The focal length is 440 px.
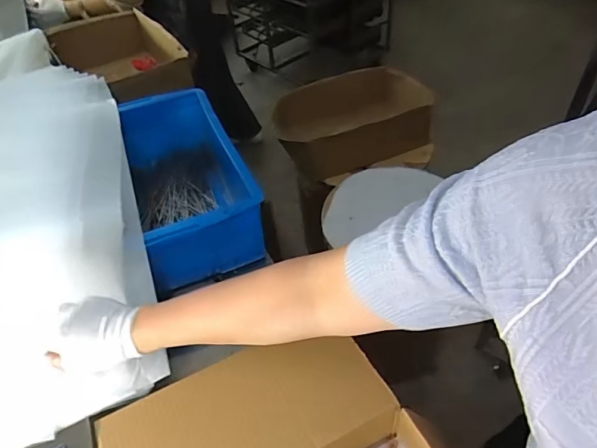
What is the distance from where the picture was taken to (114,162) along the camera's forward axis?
1.977 feet

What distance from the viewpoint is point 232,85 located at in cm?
204.5

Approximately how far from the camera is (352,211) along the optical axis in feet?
3.696

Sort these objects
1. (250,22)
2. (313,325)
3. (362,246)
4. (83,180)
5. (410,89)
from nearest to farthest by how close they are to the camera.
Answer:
(362,246)
(313,325)
(83,180)
(410,89)
(250,22)

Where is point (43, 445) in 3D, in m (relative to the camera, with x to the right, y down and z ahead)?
(-0.264, 0.230, 0.460)

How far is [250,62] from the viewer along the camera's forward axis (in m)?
2.767

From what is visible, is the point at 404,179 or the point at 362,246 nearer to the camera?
the point at 362,246

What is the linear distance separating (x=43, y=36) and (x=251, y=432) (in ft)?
3.819

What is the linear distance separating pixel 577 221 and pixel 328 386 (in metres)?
0.338

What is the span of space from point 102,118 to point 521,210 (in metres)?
0.550

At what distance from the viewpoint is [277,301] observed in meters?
0.417

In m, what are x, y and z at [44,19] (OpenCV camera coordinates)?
(-0.803, -0.645, 1.405)

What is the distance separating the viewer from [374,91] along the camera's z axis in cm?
151.2

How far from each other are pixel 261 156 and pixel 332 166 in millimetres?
994

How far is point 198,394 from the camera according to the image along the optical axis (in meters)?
0.498

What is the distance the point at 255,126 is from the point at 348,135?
107.0cm

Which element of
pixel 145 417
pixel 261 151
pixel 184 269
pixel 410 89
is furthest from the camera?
pixel 261 151

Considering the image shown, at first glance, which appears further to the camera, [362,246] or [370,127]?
[370,127]

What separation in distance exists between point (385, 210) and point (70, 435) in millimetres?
852

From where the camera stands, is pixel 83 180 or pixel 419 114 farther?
pixel 419 114

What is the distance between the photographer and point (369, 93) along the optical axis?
4.956ft

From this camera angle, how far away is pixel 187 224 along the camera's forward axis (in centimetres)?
66.3

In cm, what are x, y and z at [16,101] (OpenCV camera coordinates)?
(-40.0, -17.4, 63.2)
